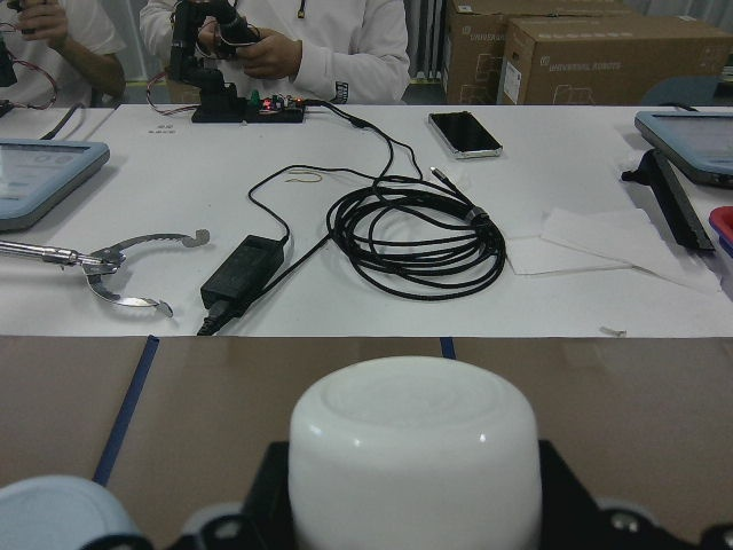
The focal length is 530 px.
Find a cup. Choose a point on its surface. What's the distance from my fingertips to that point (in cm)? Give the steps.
Where the fingertips would meet: at (408, 466), depth ≈ 16.0 cm
Cup: at (416, 452), depth ≈ 10.3 cm
Ahead = object depth - fingertip depth = 10.3 - 16.0 = -5.7 cm
Right of the fingertips ≈ -0.3 cm
Down from the fingertips ≈ -2.3 cm
Total distance = √(ahead² + right² + down²) = √((-5.7)² + (-0.3)² + (-2.3)²) = 6.2 cm
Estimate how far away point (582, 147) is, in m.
0.879
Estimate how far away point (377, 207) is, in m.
0.720
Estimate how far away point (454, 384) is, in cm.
13.2
